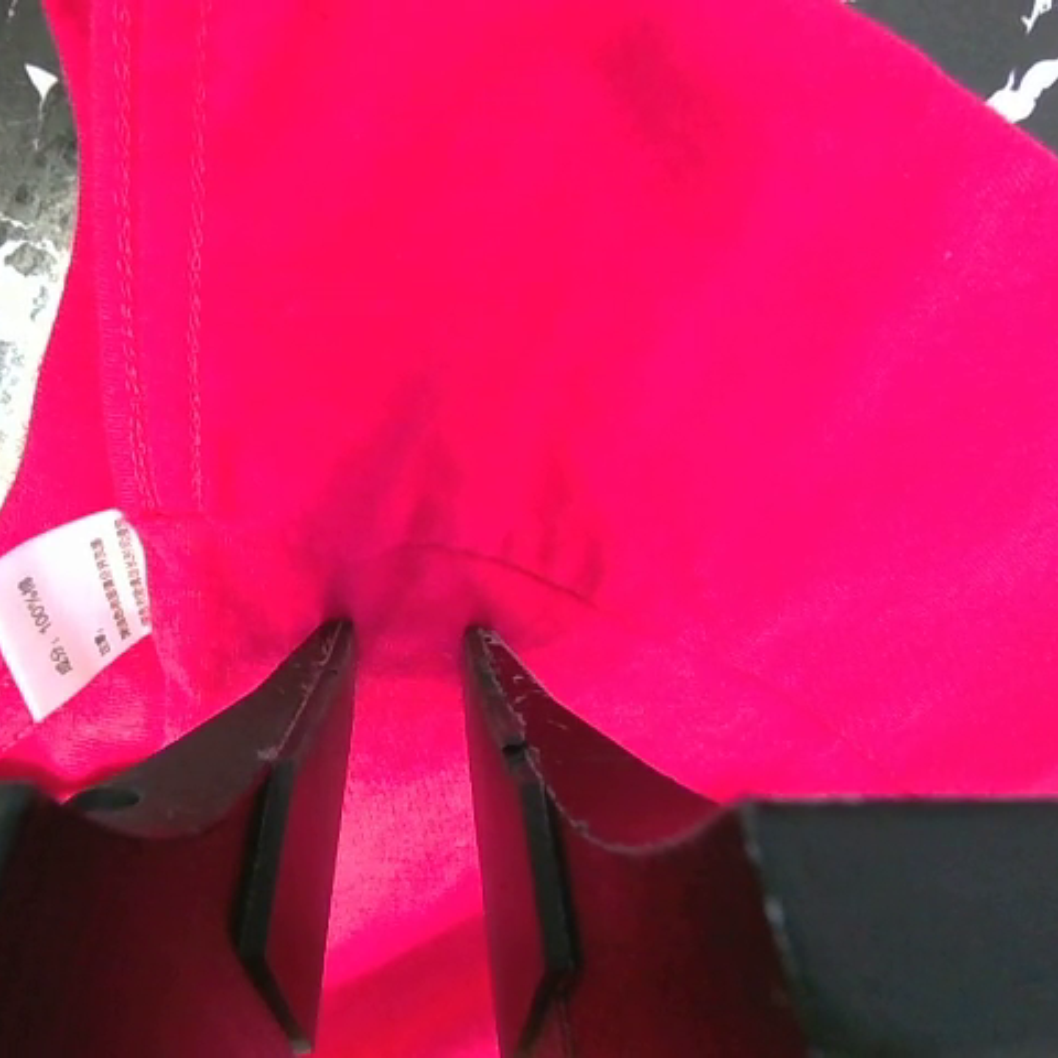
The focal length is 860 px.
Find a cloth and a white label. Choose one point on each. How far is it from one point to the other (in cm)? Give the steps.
Cloth: at (655, 340), depth ≈ 13.2 cm
White label: at (62, 600), depth ≈ 13.7 cm
Difference across the image ≈ 10.2 cm
Depth difference = 13.7 − 13.2 = 0.5 cm
Straight-line distance = √(difference across the image² + depth difference²) = √(10.2² + 0.5²) = 10.2 cm
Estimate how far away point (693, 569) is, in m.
0.145
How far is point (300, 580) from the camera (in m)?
0.143
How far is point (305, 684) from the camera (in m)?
0.111
